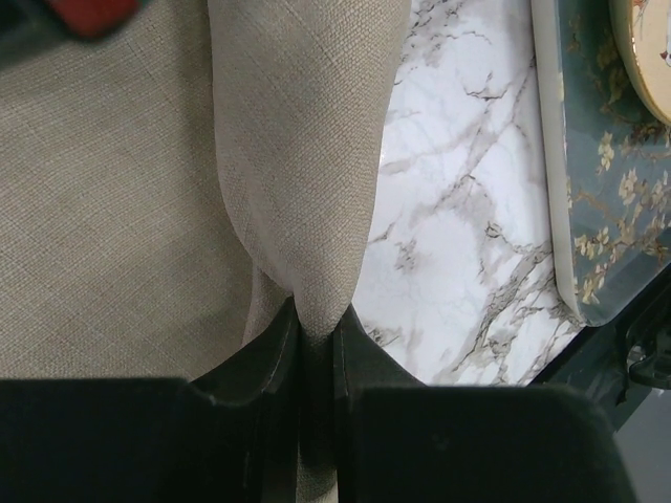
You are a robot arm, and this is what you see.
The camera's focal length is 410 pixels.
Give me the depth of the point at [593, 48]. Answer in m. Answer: About 0.228 m
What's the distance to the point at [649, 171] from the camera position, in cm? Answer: About 29.3 cm
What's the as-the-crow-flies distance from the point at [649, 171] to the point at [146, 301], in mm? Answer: About 338 mm
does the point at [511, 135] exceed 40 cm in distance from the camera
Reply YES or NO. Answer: NO
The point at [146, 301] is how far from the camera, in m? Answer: About 0.134 m
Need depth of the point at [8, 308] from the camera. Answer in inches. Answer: About 4.5 in
